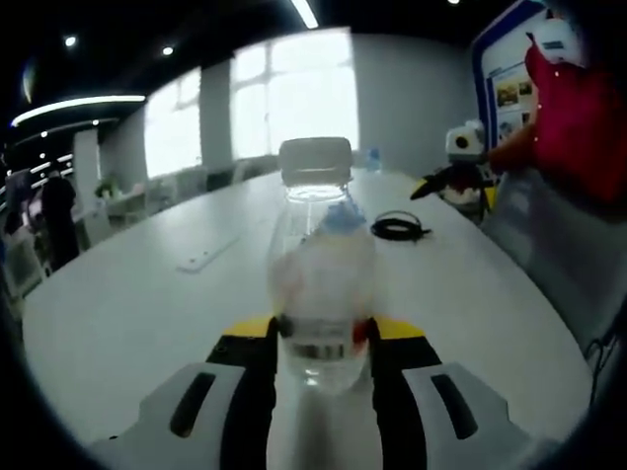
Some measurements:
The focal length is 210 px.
1. The point at (221,268) and the point at (188,81): which is further from the camera?
point at (188,81)
2. The point at (326,194) and the white strip at (205,255): which is further from the camera?
white strip at (205,255)
3. The point at (178,176) and the point at (215,298): which is further from the camera?
point at (178,176)
4. Please determine how far apart the white strip at (205,255) and the point at (221,268) are. Report lengths in metres. Number only.
0.07
5. What's the depth of the point at (441,159) in this frame, in metres? Number only.
2.07
6. What's the distance from my viewpoint to the point at (227,86), in metres? Number only.
2.30
